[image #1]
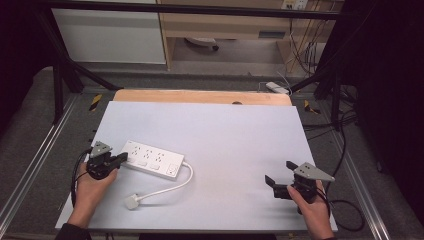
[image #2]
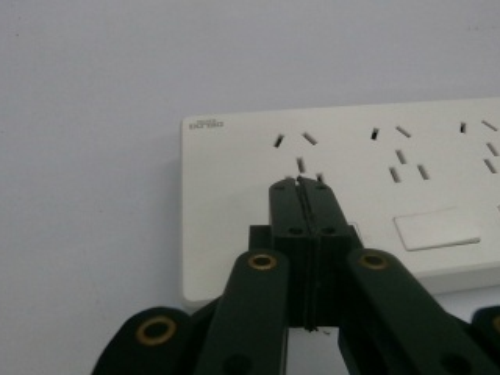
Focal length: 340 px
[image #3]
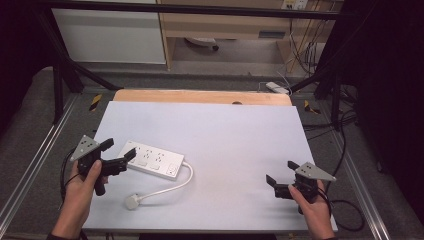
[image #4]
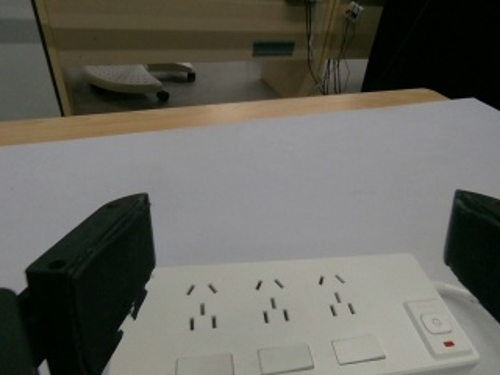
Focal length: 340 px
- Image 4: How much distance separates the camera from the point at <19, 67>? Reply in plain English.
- I'd say 114.9 centimetres.
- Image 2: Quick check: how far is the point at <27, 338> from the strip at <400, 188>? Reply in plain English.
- Just about 14.9 centimetres.
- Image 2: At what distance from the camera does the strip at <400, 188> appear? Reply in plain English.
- The strip at <400, 188> sits about 13.3 centimetres away.
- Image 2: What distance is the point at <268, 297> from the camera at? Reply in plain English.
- Roughly 6.2 centimetres from the viewpoint.
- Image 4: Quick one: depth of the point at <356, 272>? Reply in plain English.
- Depth: 23.9 centimetres.
